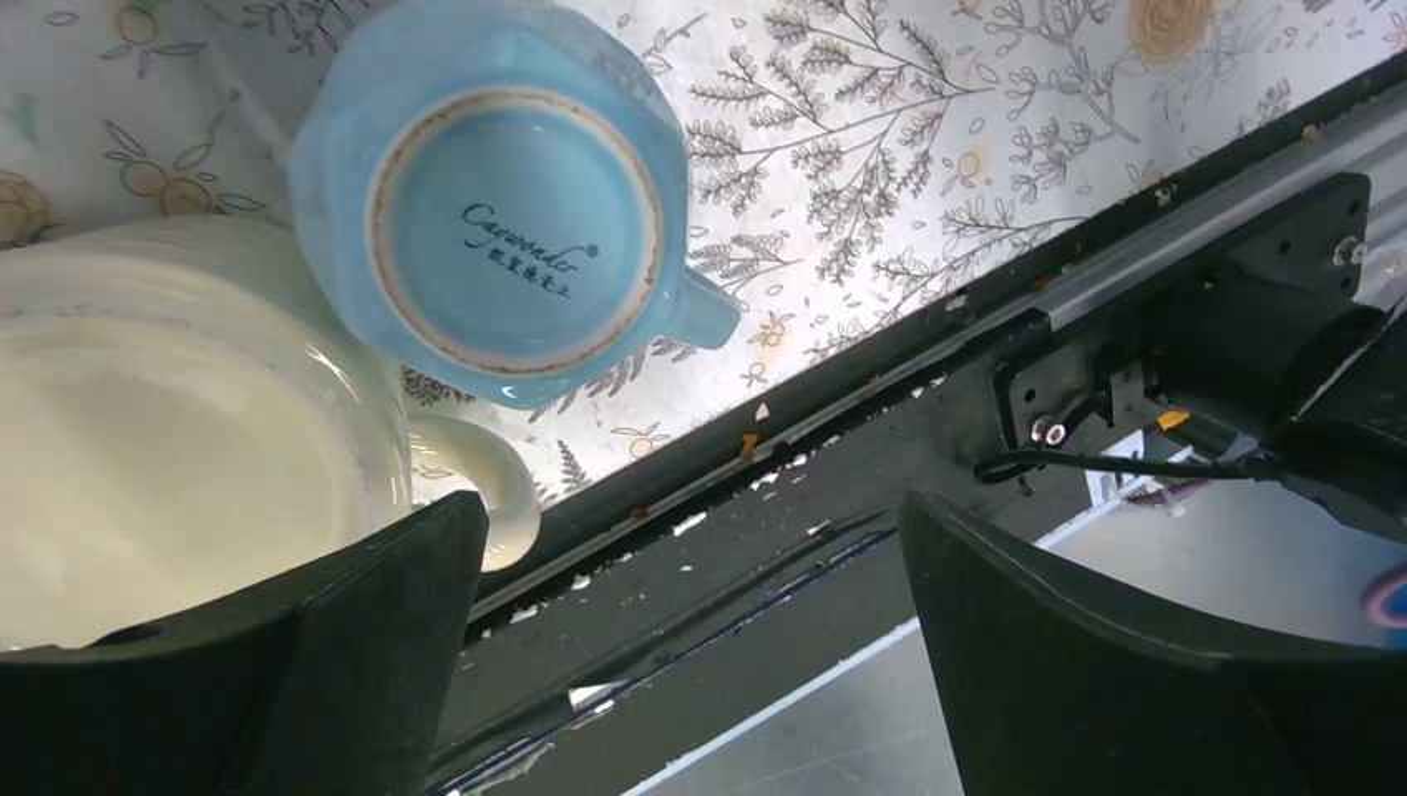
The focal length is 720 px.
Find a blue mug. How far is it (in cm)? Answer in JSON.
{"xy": [490, 158], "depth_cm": 11.0}
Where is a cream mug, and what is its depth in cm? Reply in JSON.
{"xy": [213, 440], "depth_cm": 13.8}
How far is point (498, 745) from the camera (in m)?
0.30
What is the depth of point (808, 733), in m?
0.36
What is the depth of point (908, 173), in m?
0.26
